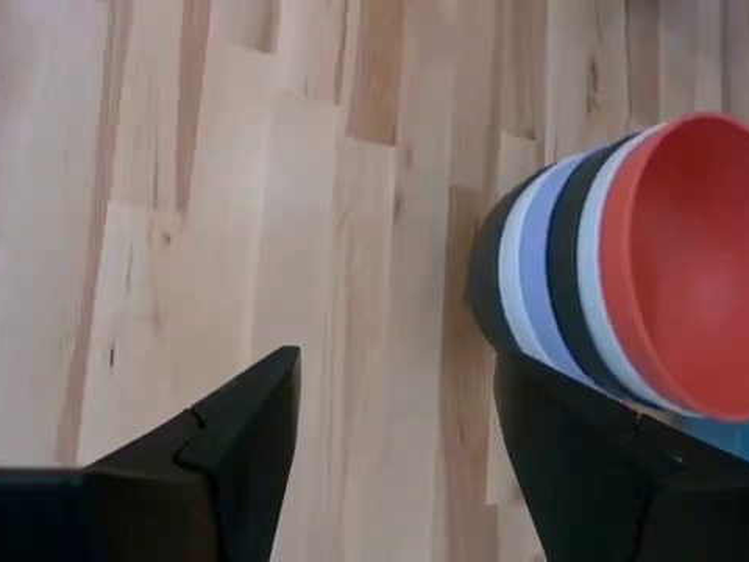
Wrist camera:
The distance from the camera to the red bowl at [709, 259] is 0.307 m.
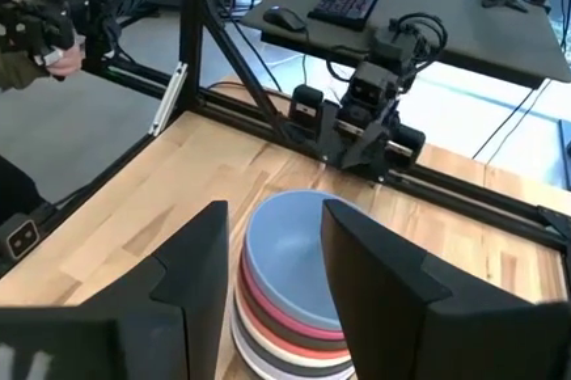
The distance from the camera to the light blue bowl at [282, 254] is 0.408 m.
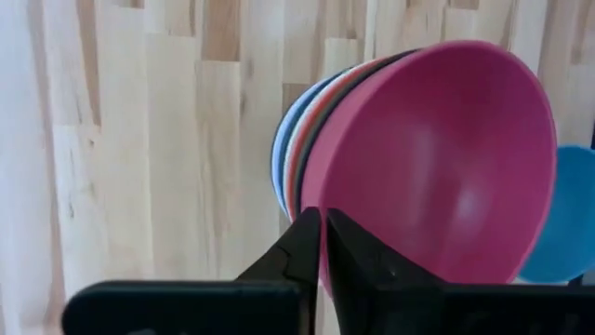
The distance from the camera to the magenta pink bowl at [432, 157] is 0.182 m.
